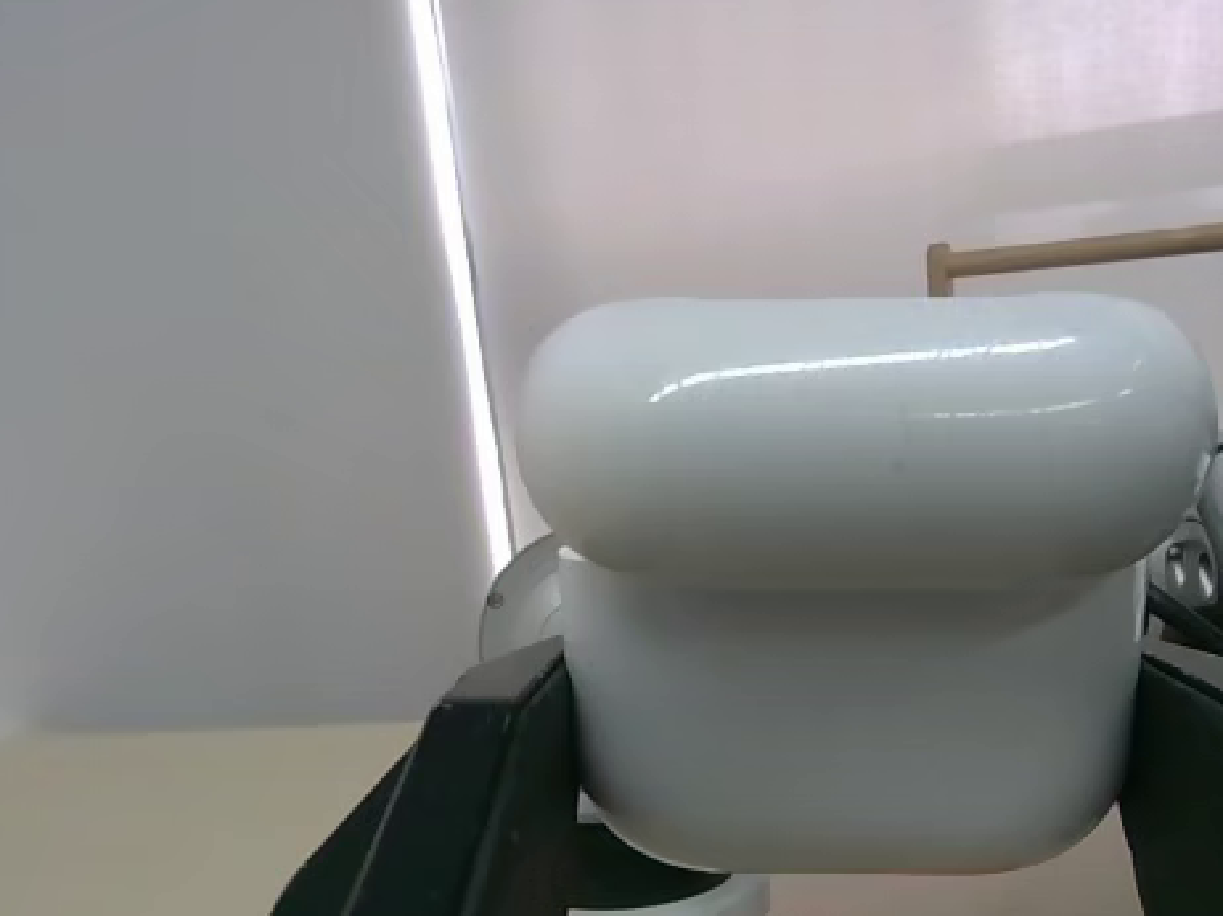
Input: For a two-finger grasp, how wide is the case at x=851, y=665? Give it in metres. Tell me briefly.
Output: Looks like 0.048 m.
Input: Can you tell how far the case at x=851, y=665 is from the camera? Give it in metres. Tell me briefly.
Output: The case at x=851, y=665 sits about 0.088 m away.
